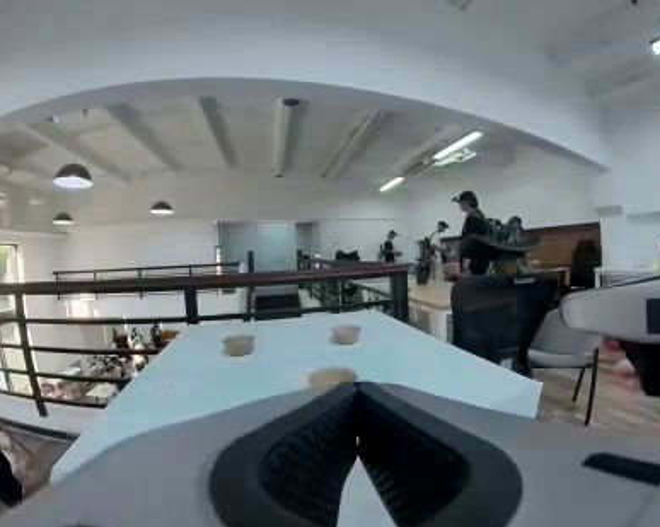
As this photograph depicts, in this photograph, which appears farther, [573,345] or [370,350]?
[573,345]

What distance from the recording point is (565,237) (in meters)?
3.222

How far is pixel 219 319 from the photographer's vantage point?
4.587 ft

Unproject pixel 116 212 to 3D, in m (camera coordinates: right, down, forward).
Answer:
(-5.052, -1.166, 5.136)

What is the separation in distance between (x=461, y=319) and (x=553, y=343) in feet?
2.444

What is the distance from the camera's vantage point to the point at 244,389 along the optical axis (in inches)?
23.82

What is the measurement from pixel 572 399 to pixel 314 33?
10.367 feet

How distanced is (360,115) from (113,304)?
24.226 ft

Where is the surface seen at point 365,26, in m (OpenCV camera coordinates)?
(0.232, -1.759, 1.476)

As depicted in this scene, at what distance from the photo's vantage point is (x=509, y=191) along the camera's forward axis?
13.984 ft

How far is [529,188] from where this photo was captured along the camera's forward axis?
12.586 feet

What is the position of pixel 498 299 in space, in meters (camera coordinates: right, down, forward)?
(0.638, 0.141, 0.856)

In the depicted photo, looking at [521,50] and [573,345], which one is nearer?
[573,345]

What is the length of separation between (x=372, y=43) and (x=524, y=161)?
413.2 cm

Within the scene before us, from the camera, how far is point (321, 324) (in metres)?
1.194

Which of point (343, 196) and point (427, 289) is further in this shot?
point (343, 196)

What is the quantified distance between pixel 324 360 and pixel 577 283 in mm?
4482

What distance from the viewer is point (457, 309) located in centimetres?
88.6

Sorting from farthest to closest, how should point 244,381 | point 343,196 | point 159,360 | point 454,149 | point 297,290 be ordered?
point 297,290, point 343,196, point 454,149, point 159,360, point 244,381

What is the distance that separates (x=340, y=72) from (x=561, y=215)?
4.189 m

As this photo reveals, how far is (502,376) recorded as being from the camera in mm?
544

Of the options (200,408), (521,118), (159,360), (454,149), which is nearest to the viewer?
(200,408)

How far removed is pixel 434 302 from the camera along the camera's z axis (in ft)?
5.237
